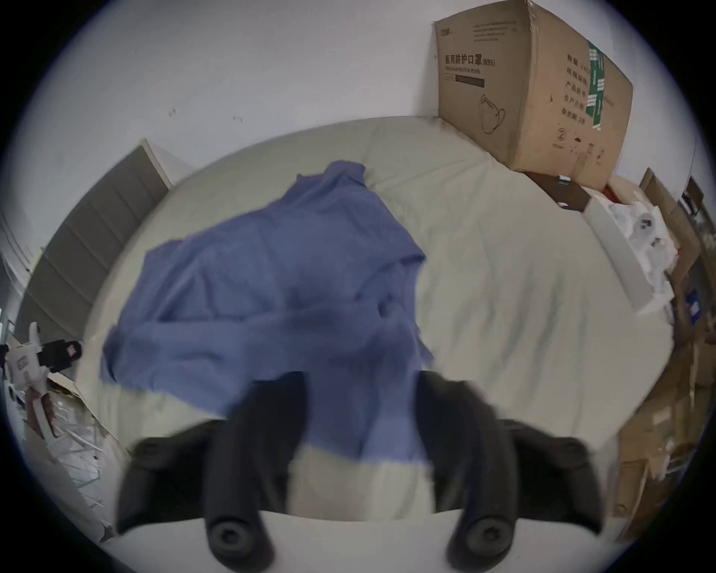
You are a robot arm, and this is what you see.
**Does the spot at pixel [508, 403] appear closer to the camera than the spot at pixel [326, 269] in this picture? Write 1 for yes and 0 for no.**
1

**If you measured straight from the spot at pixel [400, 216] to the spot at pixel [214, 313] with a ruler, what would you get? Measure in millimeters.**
About 321 millimetres.

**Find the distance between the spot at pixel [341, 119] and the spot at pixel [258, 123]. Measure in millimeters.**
About 392 millimetres apart.

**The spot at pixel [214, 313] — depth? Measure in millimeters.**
It's roughly 260 millimetres from the lens.

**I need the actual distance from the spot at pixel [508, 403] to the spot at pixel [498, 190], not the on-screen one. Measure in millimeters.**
approx 396 millimetres

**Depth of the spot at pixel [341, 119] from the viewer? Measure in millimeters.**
759 millimetres, roughly.

